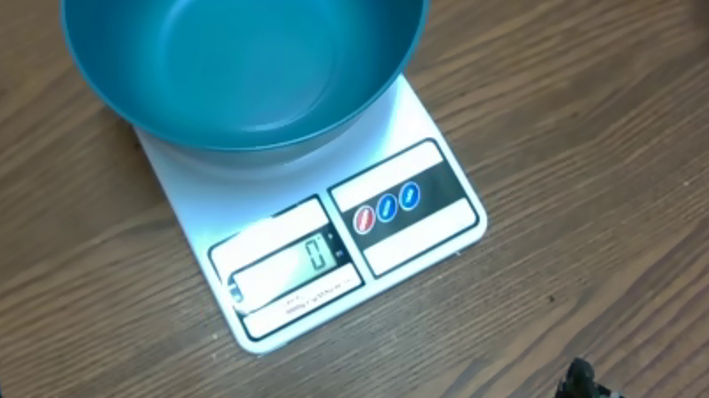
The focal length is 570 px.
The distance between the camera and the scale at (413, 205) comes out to 32 cm.
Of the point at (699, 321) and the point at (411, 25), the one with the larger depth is the point at (699, 321).
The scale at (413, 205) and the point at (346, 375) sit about 10 cm from each other.
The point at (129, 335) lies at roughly 30 cm from the camera.
